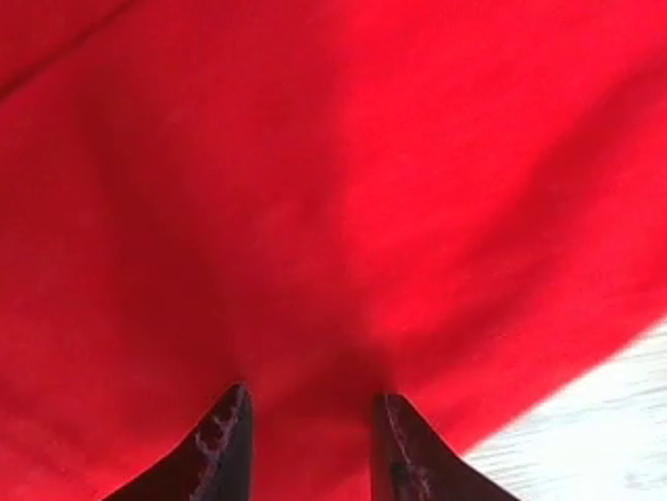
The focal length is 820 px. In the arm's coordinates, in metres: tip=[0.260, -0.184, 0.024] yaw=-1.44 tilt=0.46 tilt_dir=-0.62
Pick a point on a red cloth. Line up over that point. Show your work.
Red cloth: at (88, 111)
Going straight down, the gripper lands at: (307, 389)
Error right in the image ≈ -0.032 m
Error up in the image ≈ 0.056 m
Image right, in the arm's axes = (cos(yaw), sin(yaw)) = (cos(-1.44), sin(-1.44)) = (0.130, -0.991)
Image up, in the arm's axes = (-sin(yaw), cos(yaw)) = (0.991, 0.130)
Move = error right × image right + error up × image up = -0.032 × (0.130, -0.991) + 0.056 × (0.991, 0.130) = (0.051, 0.039) m
Goal = tip + move = (0.260, -0.184) + (0.051, 0.039) = (0.311, -0.145) m
Length of the move = √(0.051² + 0.039²) = 0.064 m
Lined up before the move (within 0.02 m)? 0.064 ≥ 0.02, so no
